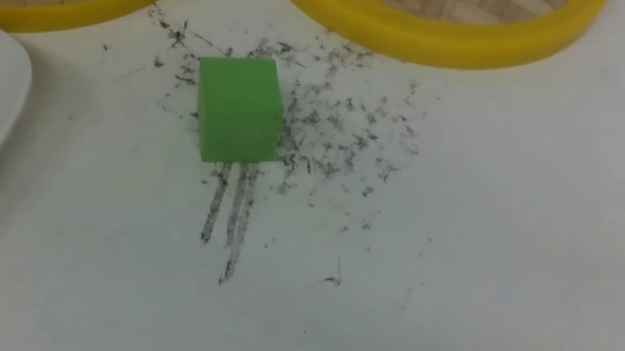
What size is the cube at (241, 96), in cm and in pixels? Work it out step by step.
True size ≈ 4.7 cm
Endpoints: (241, 58), (241, 162)
Size in pixels = 162 − 58 = 104 px
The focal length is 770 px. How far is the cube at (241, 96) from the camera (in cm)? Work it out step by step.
Distance = focal length × true size ÷ size in pixels = 770 × 4.7 ÷ 104 = 34.8 cm
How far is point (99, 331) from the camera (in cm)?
30.5
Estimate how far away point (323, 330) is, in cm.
31.7
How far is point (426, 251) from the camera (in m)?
0.345
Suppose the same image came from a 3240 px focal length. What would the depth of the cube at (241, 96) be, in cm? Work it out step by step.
Distance = focal length × true size ÷ size in pixels = 3240 × 4.7 ÷ 104 = 146.4 cm
